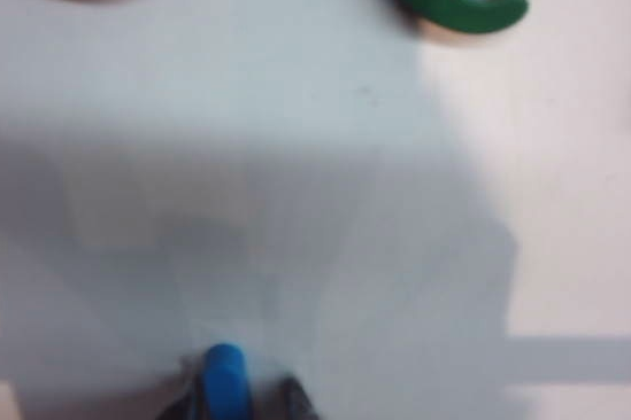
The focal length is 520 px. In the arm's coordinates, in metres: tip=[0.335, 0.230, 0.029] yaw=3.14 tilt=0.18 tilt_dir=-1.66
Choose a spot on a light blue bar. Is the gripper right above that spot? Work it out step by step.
Light blue bar: pixel (225, 386)
Where the gripper would land: (241, 391)
Offset right in the picture ≈ -0.001 m
Offset up in the picture ≈ 0.011 m
Picture right, in the arm's axes = (cos(yaw), sin(yaw)) = (cos(3.14), sin(3.14)) = (-1.000, 0.002)
Picture up, in the arm's axes = (-sin(yaw), cos(yaw)) = (-0.002, -1.000)
Move = offset right × picture right + offset up × picture up = -0.001 × (-1.000, 0.002) + 0.011 × (-0.002, -1.000) = (0.001, -0.011) m
Target = tip + move = (0.335, 0.230) + (0.001, -0.011) = (0.336, 0.219) m
Length of the move = √(0.001² + (-0.011)²) = 0.011 m
Lined up (within 0.02 m)? 0.011 < 0.02, so yes
